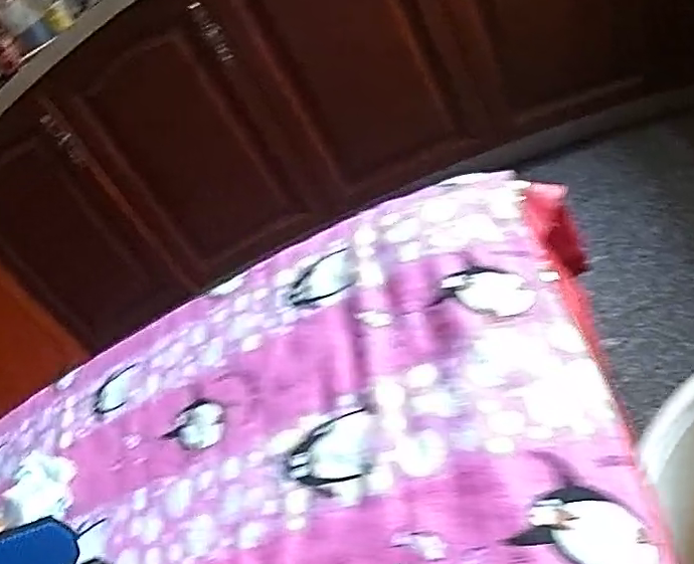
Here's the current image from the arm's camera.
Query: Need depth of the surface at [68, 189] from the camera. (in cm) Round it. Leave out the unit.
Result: 136
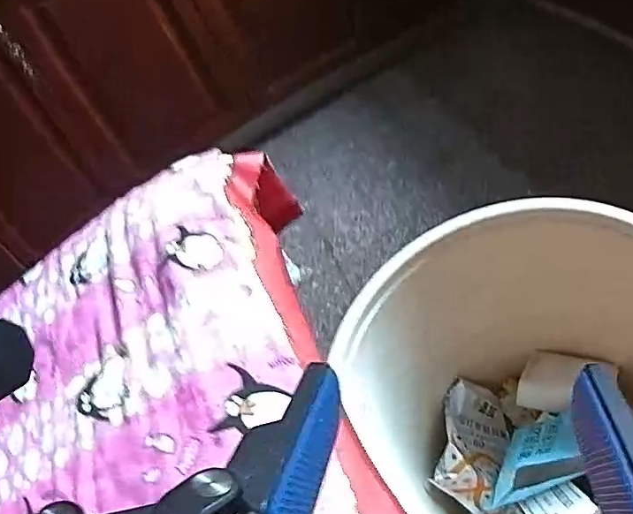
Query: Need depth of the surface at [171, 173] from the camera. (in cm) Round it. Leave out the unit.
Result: 46
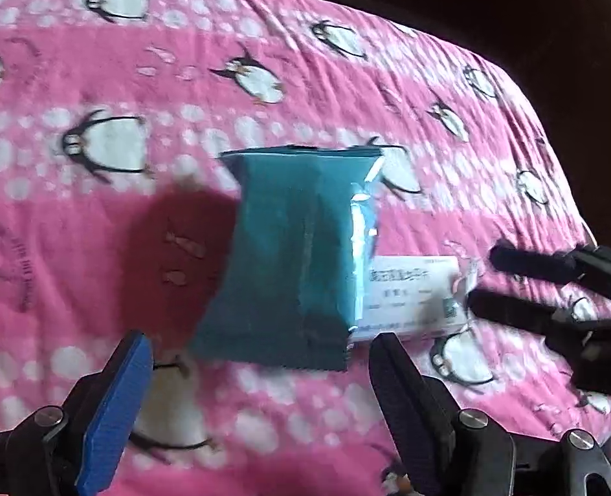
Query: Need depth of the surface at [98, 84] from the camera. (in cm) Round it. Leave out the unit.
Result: 21
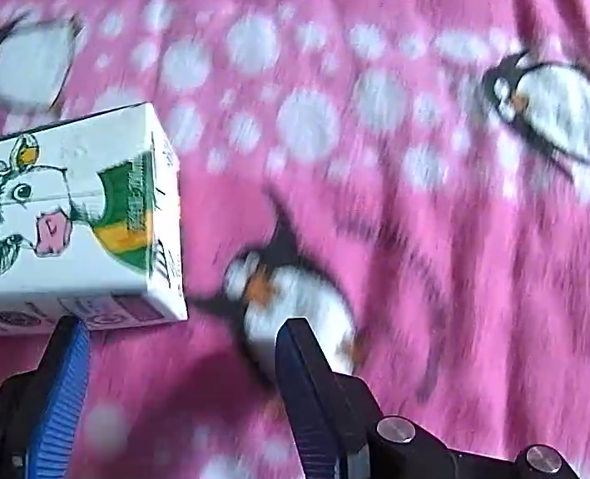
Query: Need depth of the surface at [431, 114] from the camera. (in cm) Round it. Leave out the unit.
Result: 15
